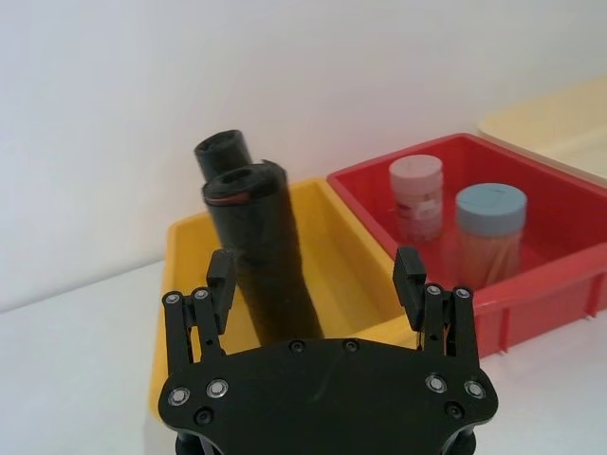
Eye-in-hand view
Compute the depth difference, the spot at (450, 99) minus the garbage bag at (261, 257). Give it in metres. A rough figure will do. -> 0.26 metres
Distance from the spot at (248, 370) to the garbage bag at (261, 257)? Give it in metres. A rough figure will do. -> 0.13 metres
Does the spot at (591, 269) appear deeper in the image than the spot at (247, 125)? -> no
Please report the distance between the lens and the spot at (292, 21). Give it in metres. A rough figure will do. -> 0.40 metres
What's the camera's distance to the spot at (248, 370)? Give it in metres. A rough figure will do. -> 0.11 metres
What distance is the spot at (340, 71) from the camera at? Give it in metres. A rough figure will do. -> 0.44 metres
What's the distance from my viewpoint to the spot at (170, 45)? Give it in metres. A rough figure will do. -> 0.39 metres
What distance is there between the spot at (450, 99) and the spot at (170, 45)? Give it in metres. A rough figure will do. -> 0.35 metres
